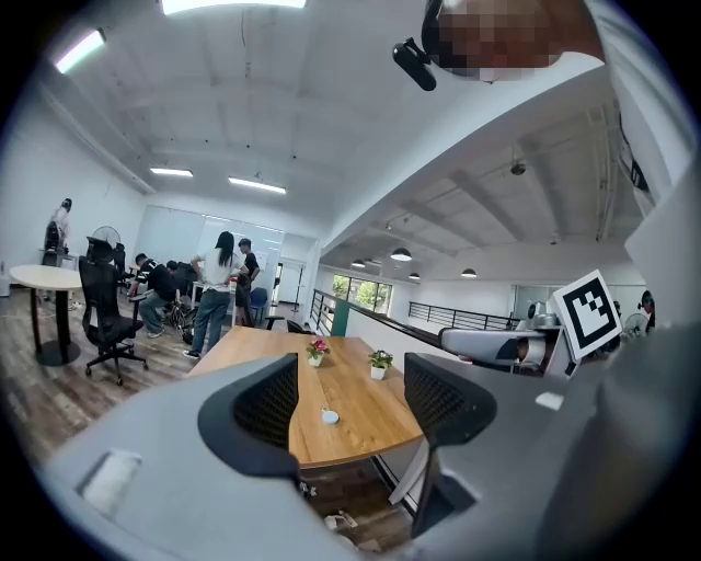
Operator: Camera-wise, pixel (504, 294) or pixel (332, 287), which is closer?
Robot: Pixel (504, 294).
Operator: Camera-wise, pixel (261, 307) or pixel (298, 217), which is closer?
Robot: Pixel (261, 307).
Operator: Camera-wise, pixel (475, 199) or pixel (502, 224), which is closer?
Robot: Pixel (475, 199).
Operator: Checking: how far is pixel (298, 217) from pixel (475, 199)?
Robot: Approx. 4.37 m.
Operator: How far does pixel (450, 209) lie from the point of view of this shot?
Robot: Approx. 3.71 m.
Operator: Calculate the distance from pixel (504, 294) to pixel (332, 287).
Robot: Approx. 6.33 m.
